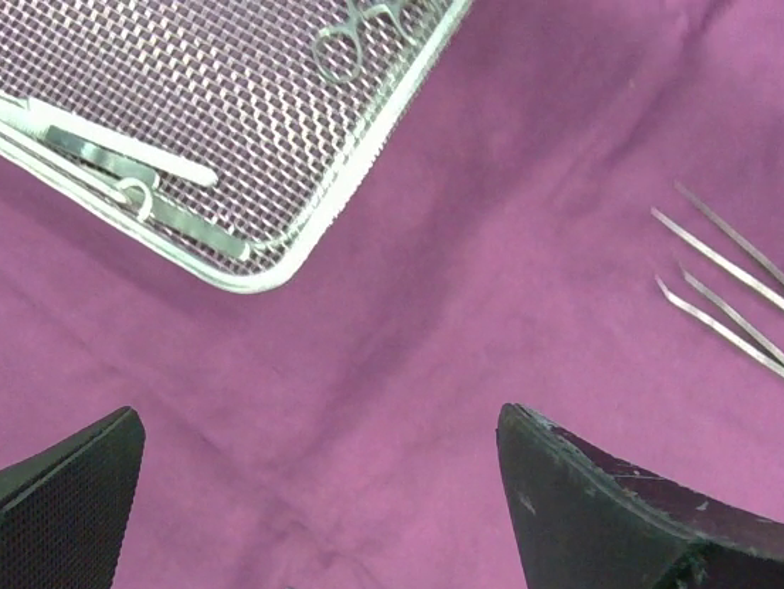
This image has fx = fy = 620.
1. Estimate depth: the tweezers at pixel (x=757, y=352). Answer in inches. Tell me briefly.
Roughly 11.7 inches.
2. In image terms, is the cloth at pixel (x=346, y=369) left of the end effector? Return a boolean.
false
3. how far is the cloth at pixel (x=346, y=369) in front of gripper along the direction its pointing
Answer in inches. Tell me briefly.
Something like 4.2 inches.
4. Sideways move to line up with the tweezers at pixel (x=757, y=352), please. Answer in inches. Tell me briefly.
Close to 8.5 inches to the right.
